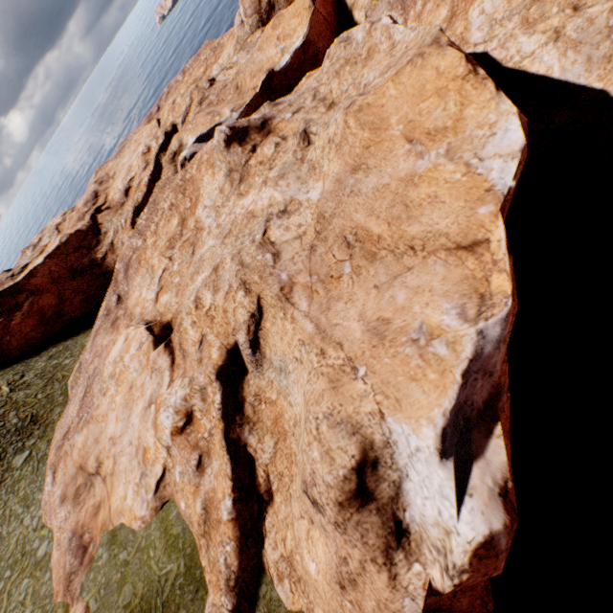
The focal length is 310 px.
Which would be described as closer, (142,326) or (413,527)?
(413,527)

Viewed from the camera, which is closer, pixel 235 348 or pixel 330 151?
pixel 235 348

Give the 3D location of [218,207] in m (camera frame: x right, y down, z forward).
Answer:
(-7.93, -8.97, 27.73)

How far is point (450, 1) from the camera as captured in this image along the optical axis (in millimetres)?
25719

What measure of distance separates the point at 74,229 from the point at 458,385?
54.0 m

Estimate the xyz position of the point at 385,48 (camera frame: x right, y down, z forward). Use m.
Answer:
(5.69, -18.58, 22.06)

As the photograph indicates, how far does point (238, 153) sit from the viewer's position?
27.2 m

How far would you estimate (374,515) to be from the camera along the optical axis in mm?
10391

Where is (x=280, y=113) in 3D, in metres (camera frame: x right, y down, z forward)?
(-2.39, -17.51, 27.81)

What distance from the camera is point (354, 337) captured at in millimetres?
12531

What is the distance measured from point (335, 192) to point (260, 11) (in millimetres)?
51785

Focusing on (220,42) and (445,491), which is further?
(220,42)

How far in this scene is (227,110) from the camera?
35.0 metres

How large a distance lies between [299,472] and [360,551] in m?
3.86

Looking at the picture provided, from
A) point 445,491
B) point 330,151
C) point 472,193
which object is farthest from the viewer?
point 330,151

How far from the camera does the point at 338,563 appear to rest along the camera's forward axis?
431 inches

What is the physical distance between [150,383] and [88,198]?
144 feet

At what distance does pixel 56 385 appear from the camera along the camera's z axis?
3052 centimetres

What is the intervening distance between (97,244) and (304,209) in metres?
38.7

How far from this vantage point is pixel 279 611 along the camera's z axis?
13.2 metres

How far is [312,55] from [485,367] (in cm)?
4029

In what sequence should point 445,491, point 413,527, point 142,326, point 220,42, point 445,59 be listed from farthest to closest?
1. point 220,42
2. point 142,326
3. point 445,59
4. point 413,527
5. point 445,491

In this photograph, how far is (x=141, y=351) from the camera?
23000 mm
